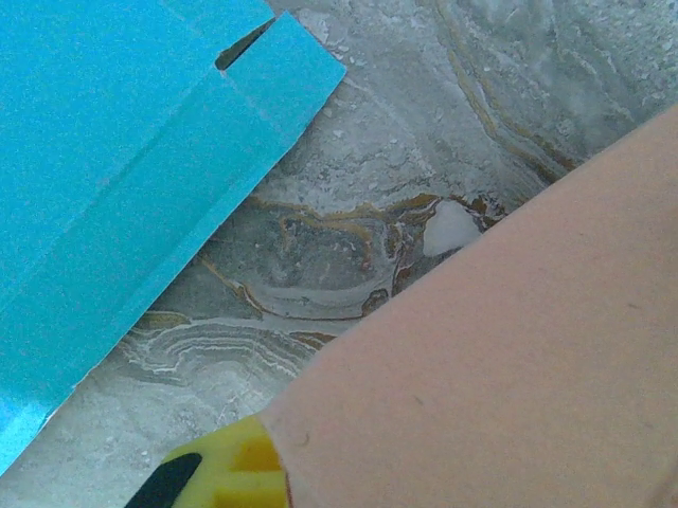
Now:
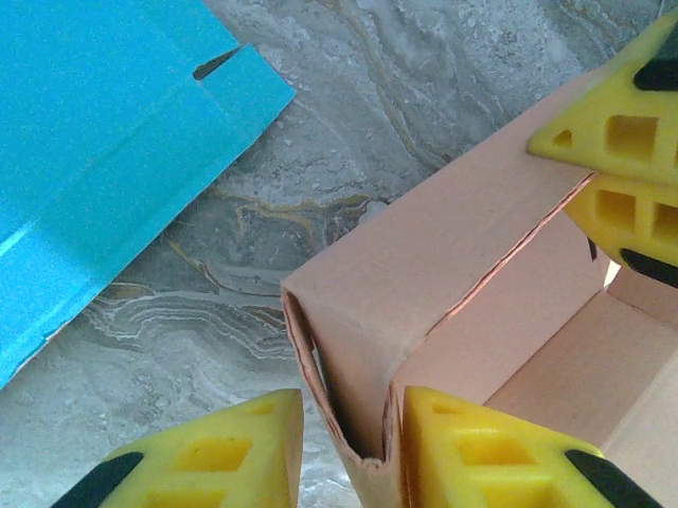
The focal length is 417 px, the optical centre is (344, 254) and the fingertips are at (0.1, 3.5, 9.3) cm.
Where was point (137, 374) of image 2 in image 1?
[177, 409]
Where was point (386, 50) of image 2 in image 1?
[461, 2]
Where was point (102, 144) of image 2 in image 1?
[112, 162]
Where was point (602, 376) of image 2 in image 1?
out of view
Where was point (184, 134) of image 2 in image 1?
[209, 142]
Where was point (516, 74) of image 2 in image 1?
[637, 18]
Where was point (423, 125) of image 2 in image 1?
[508, 99]
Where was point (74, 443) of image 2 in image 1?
[118, 481]
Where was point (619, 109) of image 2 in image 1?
out of view
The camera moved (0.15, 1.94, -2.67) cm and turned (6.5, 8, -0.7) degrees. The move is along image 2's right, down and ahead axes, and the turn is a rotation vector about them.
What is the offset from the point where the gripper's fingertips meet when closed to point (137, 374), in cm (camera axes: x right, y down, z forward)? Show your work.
In image 1: (177, 409)
Lens distortion: small
With the camera's turn undone = (177, 409) rotated by (-6.5, -8, 0.7) degrees = (91, 477)
Disparity in y = 477 - 374 = 103 px
Pixels from centre = 477 - 254 = 223 px
Depth = (focal length * move down - pixels from centre * move ahead) / disparity = (417 * 1.94 - 223 * (-2.67)) / 103 = (808.98 - (-595.41)) / 103 = 1404.39 / 103 = 13.6 cm
Right of the camera = (x - centre x) * depth / focal length = (137 - 344) * 13.6 / 417 = -6.8 cm
Down from the camera = (y - centre y) * depth / focal length = (374 - 254) * 13.6 / 417 = 3.9 cm
From the fingertips = (right, down, depth) - fingertips = (-6.8, 3.9, 13.6) - (0.1, 3.5, 9.3) = (-6.9, 0.4, 4.3) cm
If I closed now, would that point be between the fingertips? no
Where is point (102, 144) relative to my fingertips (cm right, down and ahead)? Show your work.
In image 1: (112, 162)
Lens distortion: small
With the camera's turn undone = (112, 162) rotated by (-6.5, -8, 0.7) degrees = (36, 201)
Disparity in x = 36 - 102 = -66 px
Pixels from centre = 36 - 344 = -308 px
Depth = (focal length * move right - pixels from centre * move ahead) / disparity = (417 * 0.15 - (-308) * (-2.67)) / (-66) = (62.55 - 822.36) / (-66) = -759.81 / (-66) = 11.5 cm
Right of the camera = (x - centre x) * depth / focal length = (102 - 344) * 11.5 / 417 = -6.7 cm
Down from the camera = (y - centre y) * depth / focal length = (144 - 254) * 11.5 / 417 = -3.0 cm
From the fingertips = (right, down, depth) - fingertips = (-6.7, -3.0, 11.5) - (0.1, 3.5, 9.3) = (-6.8, -6.5, 2.2) cm
If I closed now, would that point be between the fingertips? no
